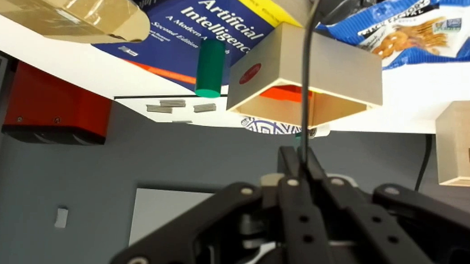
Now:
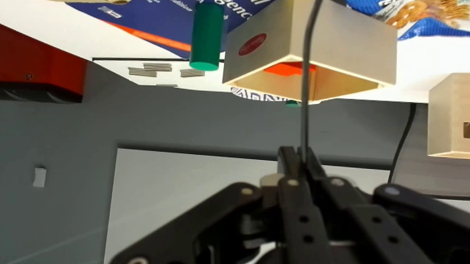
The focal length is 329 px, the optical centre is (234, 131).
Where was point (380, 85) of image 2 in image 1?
[368, 106]
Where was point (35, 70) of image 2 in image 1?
[63, 114]
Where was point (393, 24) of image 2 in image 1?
[379, 53]
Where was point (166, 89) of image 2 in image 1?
[182, 127]
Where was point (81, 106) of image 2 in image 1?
[104, 148]
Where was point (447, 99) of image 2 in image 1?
[451, 127]
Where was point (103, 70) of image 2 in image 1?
[123, 109]
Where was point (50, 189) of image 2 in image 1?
[71, 230]
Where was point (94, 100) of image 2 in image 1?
[116, 141]
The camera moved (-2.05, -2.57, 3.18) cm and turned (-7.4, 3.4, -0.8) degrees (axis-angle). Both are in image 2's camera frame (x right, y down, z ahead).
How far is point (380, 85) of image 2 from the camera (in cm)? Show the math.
In image 1: (368, 106)
Lens distortion: small
Corrected for the turn = (368, 106) rotated by (7.4, -3.4, 0.8) degrees = (349, 65)
Disparity in x = 349 − 380 = -31 px
Pixels from centre = 349 − 234 = 115 px
Depth = (focal length × move right − pixels from centre × move ahead) / disparity = (329 × (-2.05) − 115 × 3.18) / (-31) = (-674.45 − 365.7) / (-31) = -1040.15 / (-31) = 33.6 cm
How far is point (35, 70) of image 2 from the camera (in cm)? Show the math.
In image 1: (63, 114)
Lens distortion: small
Corrected for the turn = (63, 114) rotated by (7.4, -3.4, 0.8) degrees = (35, 67)
Disparity in y = 67 − 70 = -3 px, too small to triangulate
Depth ≈ 185.3 cm
